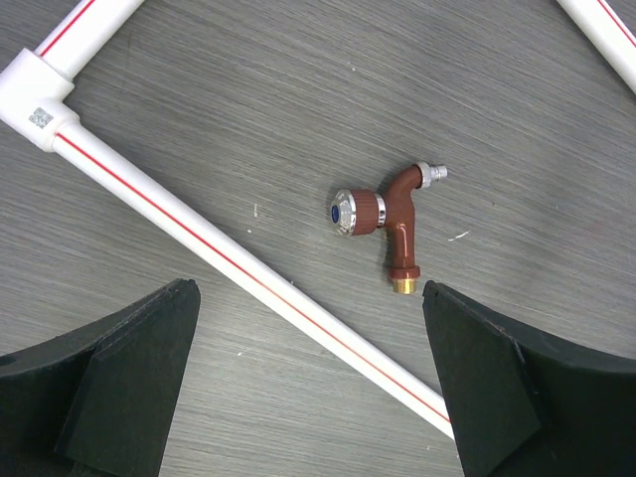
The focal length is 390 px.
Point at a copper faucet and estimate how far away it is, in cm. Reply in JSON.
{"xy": [361, 213], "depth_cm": 29.9}
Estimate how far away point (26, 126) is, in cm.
24.9
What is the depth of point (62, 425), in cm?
6.9
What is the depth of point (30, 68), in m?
0.249
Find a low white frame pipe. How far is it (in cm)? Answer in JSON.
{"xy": [36, 83], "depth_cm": 25.0}
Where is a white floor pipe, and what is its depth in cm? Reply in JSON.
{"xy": [594, 17], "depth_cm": 35.3}
